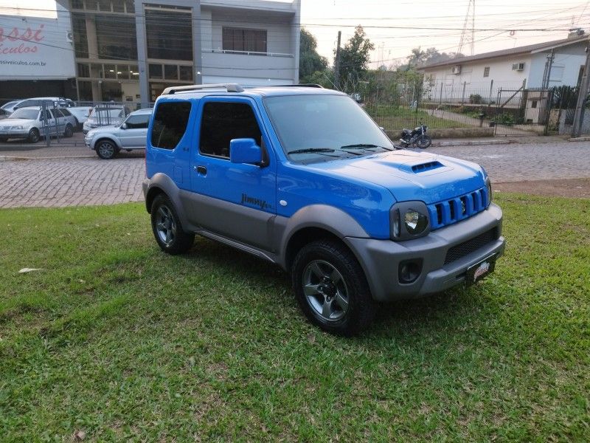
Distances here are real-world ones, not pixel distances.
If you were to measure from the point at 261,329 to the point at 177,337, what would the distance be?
2.28 feet

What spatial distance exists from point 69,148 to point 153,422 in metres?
19.5

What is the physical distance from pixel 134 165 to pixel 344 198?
42.4 feet

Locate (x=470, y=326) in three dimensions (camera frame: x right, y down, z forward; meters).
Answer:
(1.47, 0.88, 3.85)

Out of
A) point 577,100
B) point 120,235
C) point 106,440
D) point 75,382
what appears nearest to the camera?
point 106,440

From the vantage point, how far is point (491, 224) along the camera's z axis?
12.9 feet

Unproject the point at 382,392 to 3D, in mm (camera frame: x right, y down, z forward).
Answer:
(591, 1155, 3109)

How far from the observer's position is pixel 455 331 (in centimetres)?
381

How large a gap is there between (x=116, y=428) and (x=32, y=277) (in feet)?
9.44

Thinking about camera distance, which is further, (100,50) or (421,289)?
(100,50)

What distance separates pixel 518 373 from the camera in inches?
128

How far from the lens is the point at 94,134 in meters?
16.6

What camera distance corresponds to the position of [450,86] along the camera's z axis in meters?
38.8

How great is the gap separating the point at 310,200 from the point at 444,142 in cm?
1817

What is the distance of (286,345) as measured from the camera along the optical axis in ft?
12.0

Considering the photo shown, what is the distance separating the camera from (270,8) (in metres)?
30.0

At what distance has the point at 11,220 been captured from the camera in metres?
7.46

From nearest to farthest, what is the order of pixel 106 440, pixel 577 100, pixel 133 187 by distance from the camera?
pixel 106 440 → pixel 133 187 → pixel 577 100

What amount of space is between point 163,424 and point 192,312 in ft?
4.66

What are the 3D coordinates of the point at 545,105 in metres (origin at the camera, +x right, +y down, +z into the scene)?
(13.06, -6.06, 23.97)

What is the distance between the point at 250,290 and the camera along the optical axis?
4621 mm

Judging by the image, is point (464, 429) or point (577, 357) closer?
point (464, 429)

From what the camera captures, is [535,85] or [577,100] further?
[535,85]
